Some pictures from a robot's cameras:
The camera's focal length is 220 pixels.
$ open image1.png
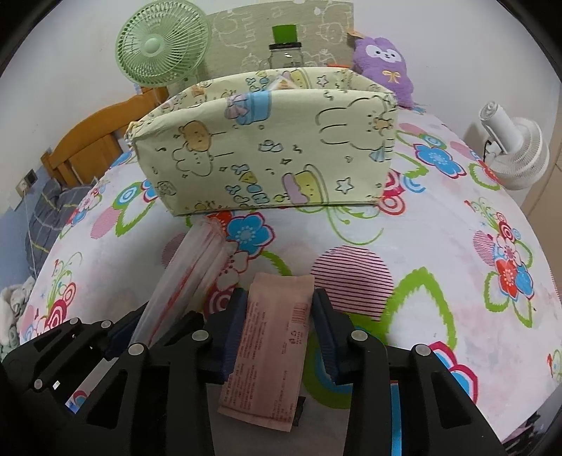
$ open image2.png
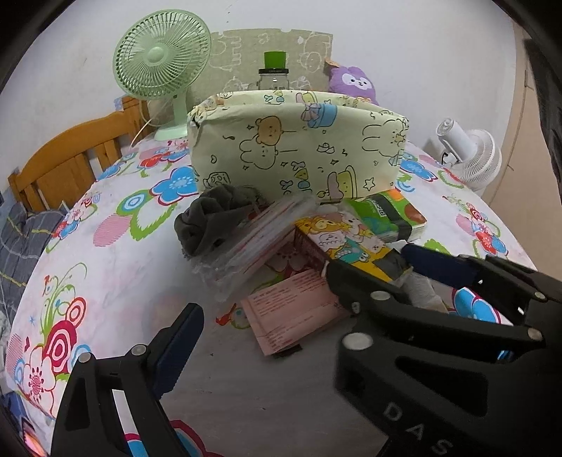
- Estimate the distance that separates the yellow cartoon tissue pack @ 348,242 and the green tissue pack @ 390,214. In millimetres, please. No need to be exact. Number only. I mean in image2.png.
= 64
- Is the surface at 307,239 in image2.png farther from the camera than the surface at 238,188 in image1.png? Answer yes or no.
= No
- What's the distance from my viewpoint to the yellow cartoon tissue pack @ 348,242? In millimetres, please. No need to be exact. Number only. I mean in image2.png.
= 128
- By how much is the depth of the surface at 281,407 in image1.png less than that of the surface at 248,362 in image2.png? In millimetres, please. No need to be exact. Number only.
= 24
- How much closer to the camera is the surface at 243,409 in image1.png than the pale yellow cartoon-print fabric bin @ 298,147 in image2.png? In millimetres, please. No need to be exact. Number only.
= 77
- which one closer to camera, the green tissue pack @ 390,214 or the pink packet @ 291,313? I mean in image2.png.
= pink packet
